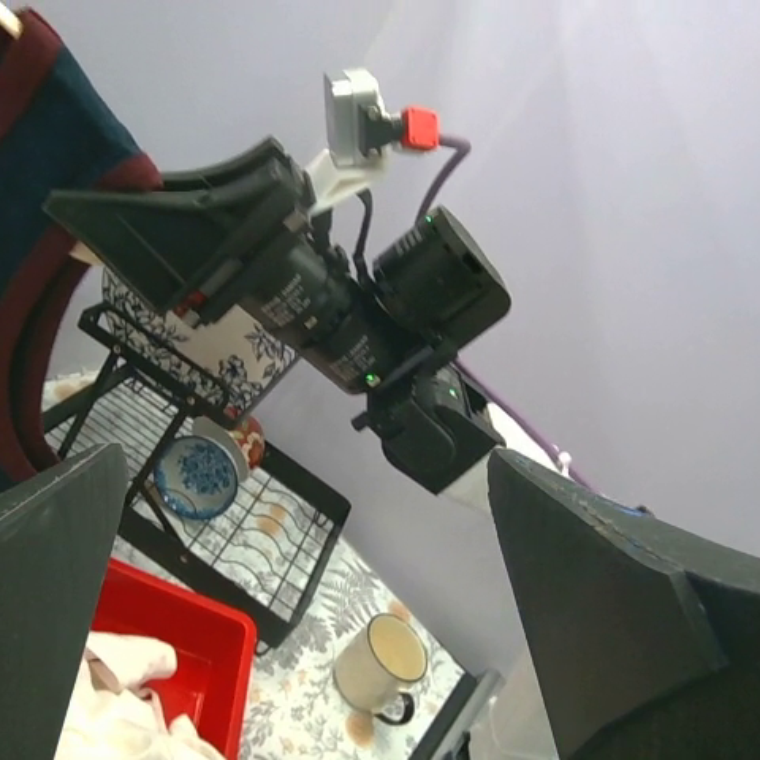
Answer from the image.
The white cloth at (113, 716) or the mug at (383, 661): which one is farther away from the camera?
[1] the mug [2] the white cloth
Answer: 1
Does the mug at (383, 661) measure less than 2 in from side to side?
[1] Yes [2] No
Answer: 2
